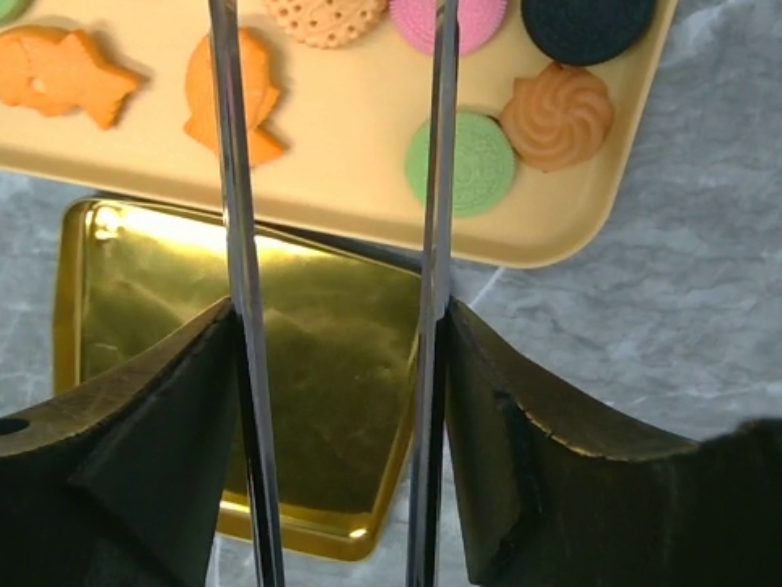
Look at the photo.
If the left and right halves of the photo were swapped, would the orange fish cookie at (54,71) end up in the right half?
Yes.
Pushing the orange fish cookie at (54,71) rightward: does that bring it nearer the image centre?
Yes.
